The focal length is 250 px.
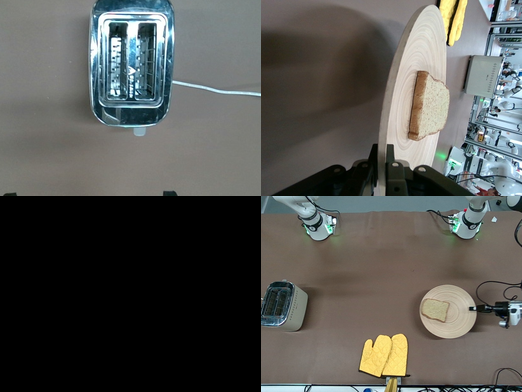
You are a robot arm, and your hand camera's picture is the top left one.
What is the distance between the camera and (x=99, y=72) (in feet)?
1.47

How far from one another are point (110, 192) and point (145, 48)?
409 millimetres

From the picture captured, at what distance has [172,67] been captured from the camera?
1.520 feet

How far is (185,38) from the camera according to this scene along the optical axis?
631mm

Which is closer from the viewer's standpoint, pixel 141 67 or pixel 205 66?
pixel 141 67

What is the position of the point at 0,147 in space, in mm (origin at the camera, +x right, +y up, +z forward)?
(-352, -135, 628)

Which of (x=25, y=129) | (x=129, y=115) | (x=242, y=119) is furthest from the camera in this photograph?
(x=242, y=119)

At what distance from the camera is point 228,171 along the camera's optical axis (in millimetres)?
692

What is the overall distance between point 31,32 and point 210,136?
53.6 centimetres

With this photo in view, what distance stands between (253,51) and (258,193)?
389 mm

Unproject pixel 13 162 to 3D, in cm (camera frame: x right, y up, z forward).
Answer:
(-31.9, -17.6, 63.6)

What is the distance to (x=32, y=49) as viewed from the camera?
60.1 cm

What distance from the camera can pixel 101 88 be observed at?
0.46m

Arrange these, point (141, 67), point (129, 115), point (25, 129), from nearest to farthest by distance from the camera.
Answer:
point (129, 115) < point (141, 67) < point (25, 129)

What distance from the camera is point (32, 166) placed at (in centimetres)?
64.3

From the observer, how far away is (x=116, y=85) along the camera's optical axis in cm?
52.7

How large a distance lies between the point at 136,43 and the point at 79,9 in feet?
0.66

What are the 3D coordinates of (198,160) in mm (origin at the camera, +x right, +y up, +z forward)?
(183, -169, 680)

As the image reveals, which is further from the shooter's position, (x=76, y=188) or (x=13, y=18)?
(x=76, y=188)

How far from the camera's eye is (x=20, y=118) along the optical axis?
0.62 metres

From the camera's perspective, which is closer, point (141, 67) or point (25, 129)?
point (141, 67)

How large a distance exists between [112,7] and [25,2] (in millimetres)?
281

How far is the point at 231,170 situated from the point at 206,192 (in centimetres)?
9.1
